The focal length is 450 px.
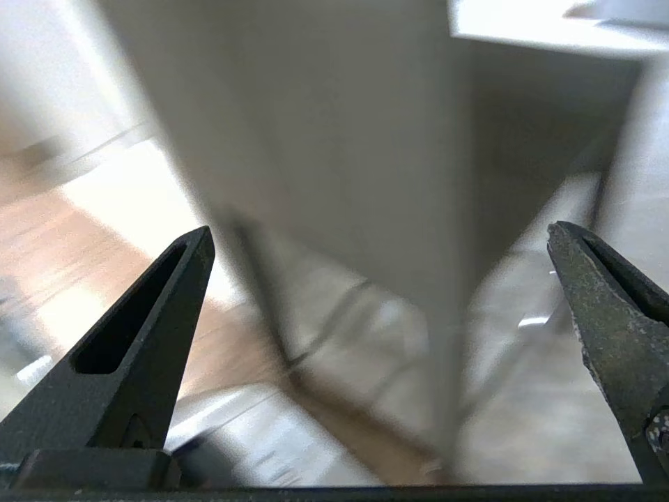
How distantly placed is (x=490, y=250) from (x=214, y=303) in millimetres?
890

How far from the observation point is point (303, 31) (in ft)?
0.727

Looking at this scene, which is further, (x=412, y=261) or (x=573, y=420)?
(x=573, y=420)

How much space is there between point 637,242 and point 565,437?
0.517 meters

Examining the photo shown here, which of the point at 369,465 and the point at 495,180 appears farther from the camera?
the point at 369,465

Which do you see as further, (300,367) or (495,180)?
(300,367)

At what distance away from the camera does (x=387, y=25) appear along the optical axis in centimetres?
18.7

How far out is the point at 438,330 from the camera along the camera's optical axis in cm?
34.5

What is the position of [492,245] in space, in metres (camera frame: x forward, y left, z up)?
(0.352, -0.125, 0.004)

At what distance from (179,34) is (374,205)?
172 millimetres

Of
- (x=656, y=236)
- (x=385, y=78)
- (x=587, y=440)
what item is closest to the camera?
(x=385, y=78)

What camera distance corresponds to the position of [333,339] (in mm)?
984

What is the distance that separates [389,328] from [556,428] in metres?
0.366

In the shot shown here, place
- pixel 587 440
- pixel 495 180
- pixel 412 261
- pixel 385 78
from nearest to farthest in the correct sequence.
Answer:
pixel 385 78 < pixel 412 261 < pixel 495 180 < pixel 587 440

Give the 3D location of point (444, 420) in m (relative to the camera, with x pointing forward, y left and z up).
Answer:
(0.466, -0.115, -0.177)

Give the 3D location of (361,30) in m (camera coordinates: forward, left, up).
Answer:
(0.197, -0.012, 0.096)

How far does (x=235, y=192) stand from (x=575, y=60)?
41.6cm

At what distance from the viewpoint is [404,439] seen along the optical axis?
0.809m

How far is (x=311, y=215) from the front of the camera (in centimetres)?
34.6

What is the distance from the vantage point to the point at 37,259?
1.381 metres

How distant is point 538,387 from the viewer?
2.709 feet

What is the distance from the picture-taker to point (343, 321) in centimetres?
101.2

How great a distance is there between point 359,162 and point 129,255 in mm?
1197
